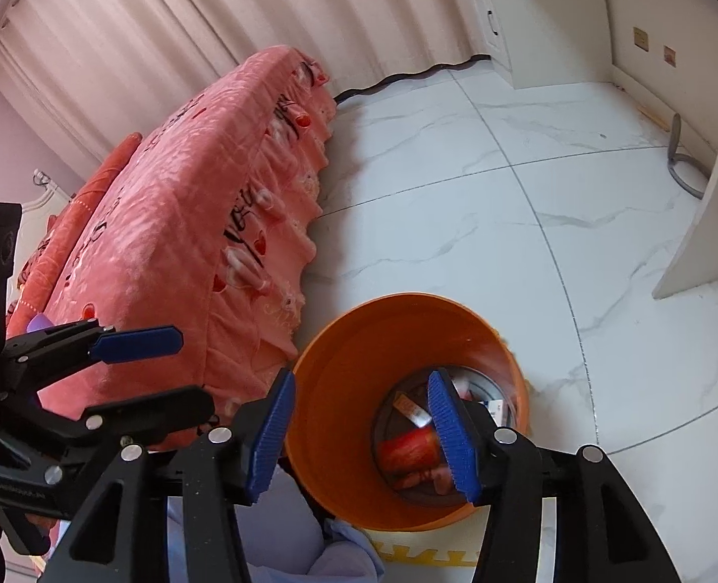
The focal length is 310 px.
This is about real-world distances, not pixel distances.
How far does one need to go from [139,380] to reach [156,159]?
1.610 ft

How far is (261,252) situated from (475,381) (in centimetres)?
47.9

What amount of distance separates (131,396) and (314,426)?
9.45 inches

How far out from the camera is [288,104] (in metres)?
0.81

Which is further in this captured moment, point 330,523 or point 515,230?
point 515,230

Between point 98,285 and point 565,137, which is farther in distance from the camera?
point 565,137

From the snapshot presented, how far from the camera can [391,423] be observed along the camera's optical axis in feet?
1.56

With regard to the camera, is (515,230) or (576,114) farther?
(576,114)

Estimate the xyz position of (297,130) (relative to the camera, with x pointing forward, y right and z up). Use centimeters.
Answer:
(83.4, -18.2, 48.3)

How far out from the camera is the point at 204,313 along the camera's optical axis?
0.45 meters

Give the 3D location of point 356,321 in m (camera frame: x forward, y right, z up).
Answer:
(0.314, -0.002, -0.030)

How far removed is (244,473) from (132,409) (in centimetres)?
5.6

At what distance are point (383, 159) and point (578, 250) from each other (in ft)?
2.40

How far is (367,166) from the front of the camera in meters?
1.06

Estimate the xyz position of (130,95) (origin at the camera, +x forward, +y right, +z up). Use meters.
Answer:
(1.247, -1.414, 1.231)

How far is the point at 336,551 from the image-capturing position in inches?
13.84

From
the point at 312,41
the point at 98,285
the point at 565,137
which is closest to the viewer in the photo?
the point at 98,285

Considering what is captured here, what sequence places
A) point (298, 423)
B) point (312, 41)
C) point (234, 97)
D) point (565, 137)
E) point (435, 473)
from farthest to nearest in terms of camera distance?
point (312, 41)
point (565, 137)
point (234, 97)
point (435, 473)
point (298, 423)

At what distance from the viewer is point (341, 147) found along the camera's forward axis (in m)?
1.22

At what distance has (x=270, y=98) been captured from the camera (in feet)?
2.44

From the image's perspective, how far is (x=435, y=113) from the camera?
1.09 meters

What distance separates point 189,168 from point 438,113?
3.311 feet

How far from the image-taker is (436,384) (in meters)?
0.11
